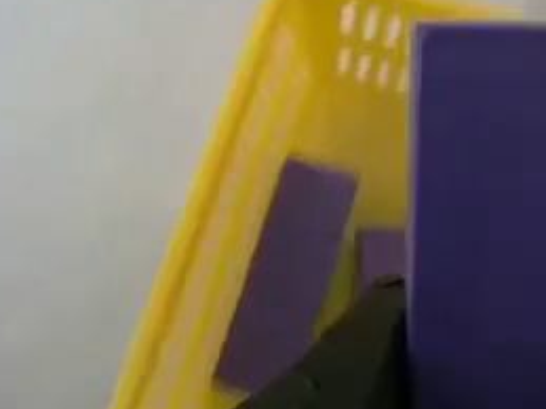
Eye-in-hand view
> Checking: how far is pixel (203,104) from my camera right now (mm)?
250
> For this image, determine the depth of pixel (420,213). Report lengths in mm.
72
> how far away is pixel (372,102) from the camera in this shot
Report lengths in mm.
235
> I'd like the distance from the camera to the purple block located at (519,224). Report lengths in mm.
70
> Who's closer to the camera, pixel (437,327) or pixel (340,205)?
pixel (437,327)
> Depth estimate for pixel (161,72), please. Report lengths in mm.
253
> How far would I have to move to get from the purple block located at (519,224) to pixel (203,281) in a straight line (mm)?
137
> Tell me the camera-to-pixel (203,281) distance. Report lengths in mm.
198
